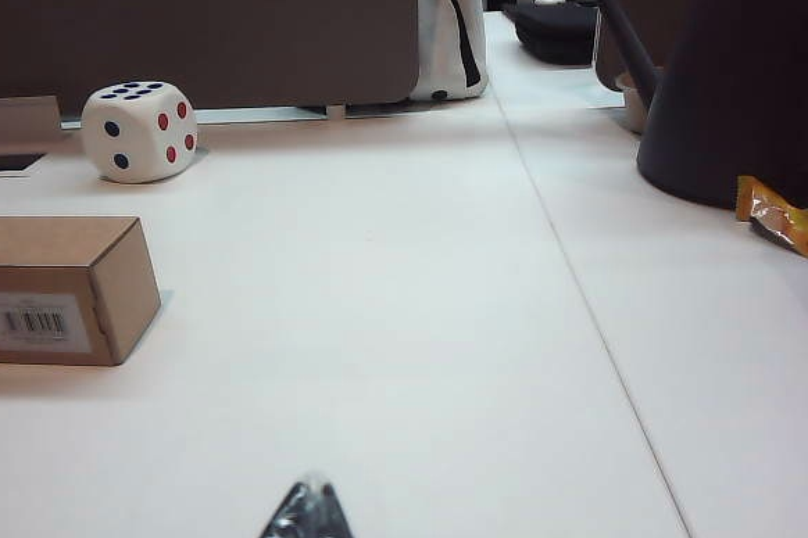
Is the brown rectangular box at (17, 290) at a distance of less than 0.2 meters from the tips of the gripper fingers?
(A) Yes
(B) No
(B) No

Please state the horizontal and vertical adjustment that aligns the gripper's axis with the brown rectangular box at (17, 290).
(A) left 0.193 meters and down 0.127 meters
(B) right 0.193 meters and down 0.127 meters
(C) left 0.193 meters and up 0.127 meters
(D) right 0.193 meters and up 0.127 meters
(A) left 0.193 meters and down 0.127 meters

